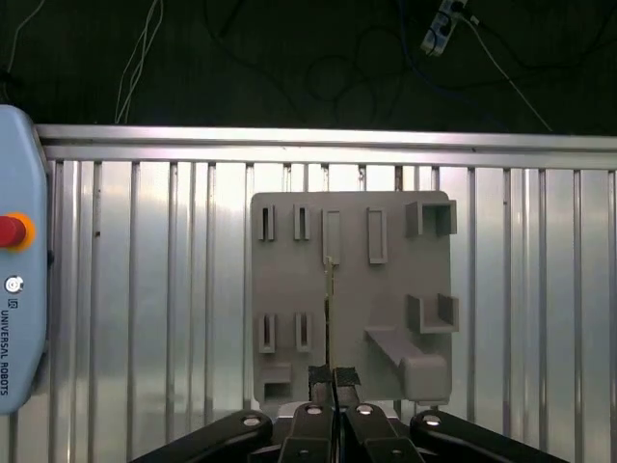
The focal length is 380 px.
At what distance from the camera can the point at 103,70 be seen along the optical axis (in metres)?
1.23

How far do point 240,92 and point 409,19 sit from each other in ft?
2.00

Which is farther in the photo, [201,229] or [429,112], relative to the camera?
[429,112]

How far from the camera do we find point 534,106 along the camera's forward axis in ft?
4.16

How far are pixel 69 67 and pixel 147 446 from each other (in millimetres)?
1294

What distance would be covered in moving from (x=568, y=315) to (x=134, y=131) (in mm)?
506

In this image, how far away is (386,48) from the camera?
125.5 centimetres

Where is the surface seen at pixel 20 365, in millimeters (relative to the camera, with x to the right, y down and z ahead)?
(-271, 121, 357)

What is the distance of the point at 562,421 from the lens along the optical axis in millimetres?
407

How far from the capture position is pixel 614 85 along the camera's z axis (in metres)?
1.28

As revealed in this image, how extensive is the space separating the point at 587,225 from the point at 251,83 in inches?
42.34

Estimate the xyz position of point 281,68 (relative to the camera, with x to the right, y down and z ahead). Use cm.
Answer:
(-8.1, -55.0, 124.4)

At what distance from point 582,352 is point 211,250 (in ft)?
1.36

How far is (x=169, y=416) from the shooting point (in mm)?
395

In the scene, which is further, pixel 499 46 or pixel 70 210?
pixel 499 46

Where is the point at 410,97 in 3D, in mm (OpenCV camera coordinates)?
(340, -459, 1253)

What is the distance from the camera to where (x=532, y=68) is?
50.09 inches

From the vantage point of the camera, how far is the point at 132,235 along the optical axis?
39.9 centimetres

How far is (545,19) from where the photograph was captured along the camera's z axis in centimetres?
127.7

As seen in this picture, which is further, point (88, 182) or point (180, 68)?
point (180, 68)

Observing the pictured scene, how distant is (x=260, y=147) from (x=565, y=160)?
334mm
